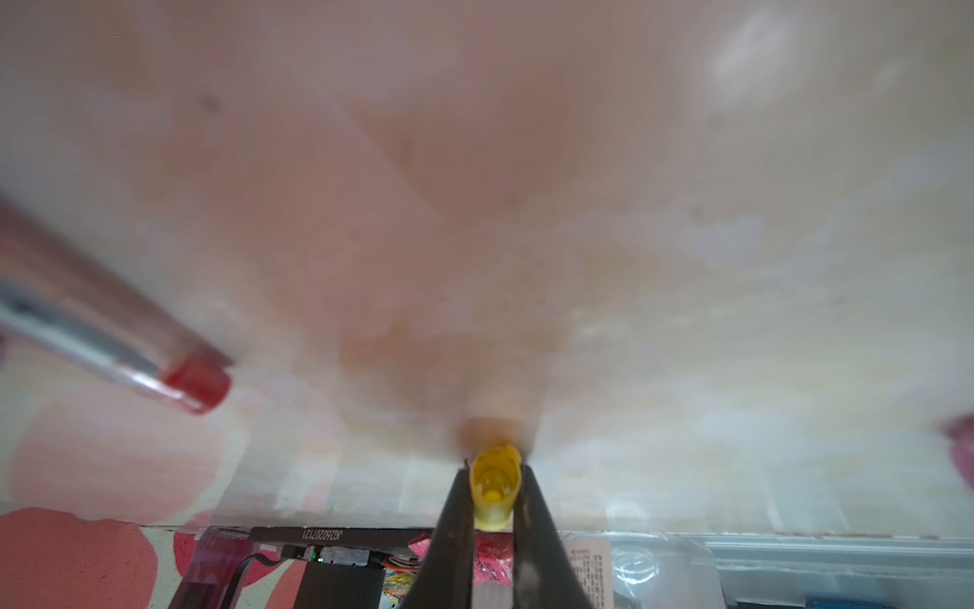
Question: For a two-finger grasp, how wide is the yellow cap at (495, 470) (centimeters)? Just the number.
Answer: 1.2

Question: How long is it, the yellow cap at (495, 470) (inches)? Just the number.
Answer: 0.8

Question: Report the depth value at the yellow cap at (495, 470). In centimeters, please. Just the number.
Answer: 8.1

